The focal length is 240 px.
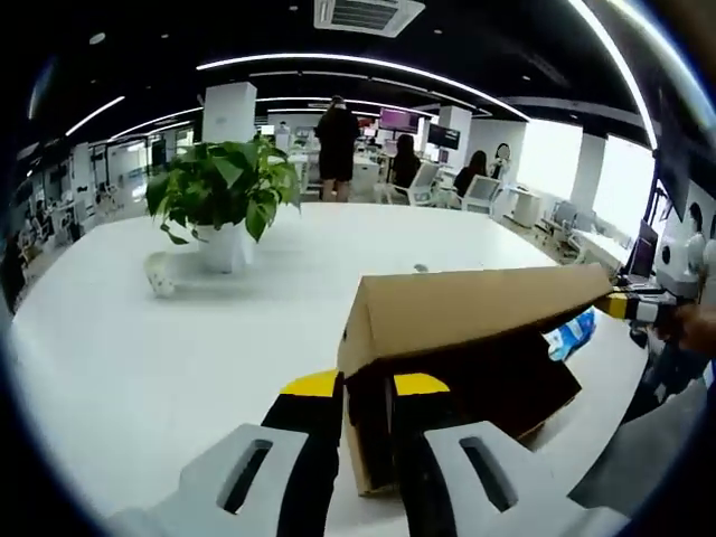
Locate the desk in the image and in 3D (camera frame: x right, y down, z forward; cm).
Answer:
(169, 337), at (-34.8, 12.3, 29.5)

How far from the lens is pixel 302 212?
2.957 feet

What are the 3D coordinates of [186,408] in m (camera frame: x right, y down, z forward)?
(-0.243, 0.190, 0.204)

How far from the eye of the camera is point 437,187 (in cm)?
325.1

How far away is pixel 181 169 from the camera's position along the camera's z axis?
0.31 meters

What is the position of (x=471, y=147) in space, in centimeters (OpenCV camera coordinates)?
(315.4, -362.8, 599.6)

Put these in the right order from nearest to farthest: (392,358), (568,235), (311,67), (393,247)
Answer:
1. (392,358)
2. (393,247)
3. (568,235)
4. (311,67)

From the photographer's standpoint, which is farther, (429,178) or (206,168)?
(429,178)

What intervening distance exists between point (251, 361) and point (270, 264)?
28.6 centimetres

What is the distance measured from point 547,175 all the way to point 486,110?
2.54 meters

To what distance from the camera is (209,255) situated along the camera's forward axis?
1.487ft

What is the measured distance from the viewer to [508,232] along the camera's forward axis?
101.9 centimetres

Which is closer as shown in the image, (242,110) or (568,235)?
(568,235)

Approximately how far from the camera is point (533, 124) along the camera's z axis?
155.09 inches

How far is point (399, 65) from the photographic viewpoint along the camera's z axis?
3.05m

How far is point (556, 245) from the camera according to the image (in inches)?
135.22

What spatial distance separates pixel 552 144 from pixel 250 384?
622.2 cm

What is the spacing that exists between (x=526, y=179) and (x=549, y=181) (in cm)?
67.8
